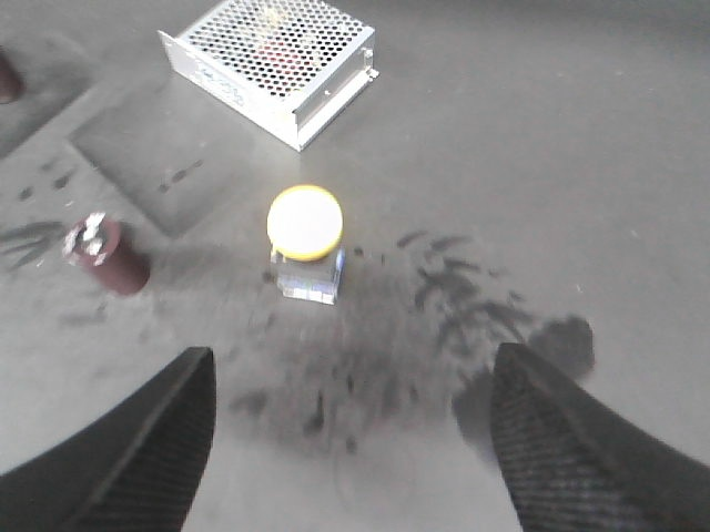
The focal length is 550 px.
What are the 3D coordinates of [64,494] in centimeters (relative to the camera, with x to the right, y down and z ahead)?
(-3.5, 2.9, 6.6)

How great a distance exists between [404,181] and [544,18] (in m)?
0.211

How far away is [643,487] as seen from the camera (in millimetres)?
68

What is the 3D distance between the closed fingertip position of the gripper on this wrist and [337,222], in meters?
0.173

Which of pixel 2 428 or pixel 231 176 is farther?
pixel 231 176

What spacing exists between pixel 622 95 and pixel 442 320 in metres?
0.242

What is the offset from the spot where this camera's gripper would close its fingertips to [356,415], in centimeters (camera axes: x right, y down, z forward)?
(0.1, 6.5, 19.3)

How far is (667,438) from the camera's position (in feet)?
1.020

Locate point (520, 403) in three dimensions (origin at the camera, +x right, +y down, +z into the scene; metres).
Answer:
(0.031, 0.029, 0.102)

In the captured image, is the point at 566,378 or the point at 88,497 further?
the point at 566,378

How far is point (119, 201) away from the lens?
37.7 centimetres

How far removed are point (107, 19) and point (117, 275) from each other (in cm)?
25.9

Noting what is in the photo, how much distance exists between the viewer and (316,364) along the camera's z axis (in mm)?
327

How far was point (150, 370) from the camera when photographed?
32.3 cm

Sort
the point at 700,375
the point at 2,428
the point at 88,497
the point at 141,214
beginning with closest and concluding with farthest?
the point at 88,497 < the point at 2,428 < the point at 700,375 < the point at 141,214

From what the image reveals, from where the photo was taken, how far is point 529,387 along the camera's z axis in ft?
0.321

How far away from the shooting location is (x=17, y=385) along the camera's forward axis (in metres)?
0.319

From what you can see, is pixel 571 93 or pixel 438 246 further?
pixel 571 93

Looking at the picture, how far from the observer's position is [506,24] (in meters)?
0.465

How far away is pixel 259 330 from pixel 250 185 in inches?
4.24

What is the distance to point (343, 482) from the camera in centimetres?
29.7

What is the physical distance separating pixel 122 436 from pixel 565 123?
0.405m

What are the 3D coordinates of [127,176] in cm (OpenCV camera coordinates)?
(-16.0, -5.0, 38.7)

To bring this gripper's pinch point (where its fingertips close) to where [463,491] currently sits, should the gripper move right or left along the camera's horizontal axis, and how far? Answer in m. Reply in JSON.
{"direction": "right", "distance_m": 0.058}

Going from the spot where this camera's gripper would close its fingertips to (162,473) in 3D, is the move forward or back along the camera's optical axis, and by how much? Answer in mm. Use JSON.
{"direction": "back", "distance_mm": 32}

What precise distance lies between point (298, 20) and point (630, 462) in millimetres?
398

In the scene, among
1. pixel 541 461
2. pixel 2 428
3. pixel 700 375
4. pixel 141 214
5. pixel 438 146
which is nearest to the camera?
pixel 541 461
